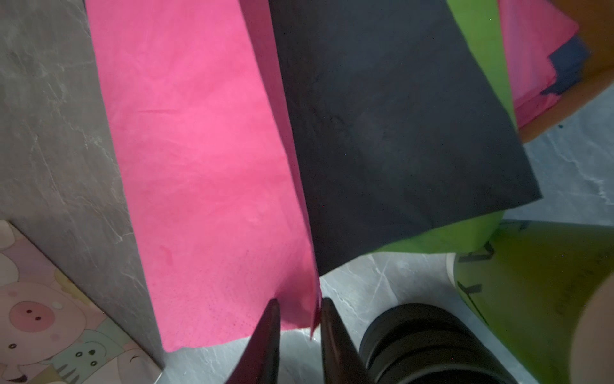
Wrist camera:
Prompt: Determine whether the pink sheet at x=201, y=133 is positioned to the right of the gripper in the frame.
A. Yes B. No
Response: B

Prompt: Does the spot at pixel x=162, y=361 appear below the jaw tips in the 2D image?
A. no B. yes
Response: B

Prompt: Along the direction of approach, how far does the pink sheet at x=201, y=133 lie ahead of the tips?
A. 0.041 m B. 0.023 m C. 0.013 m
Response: A

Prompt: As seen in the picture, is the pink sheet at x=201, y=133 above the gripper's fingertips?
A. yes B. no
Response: A

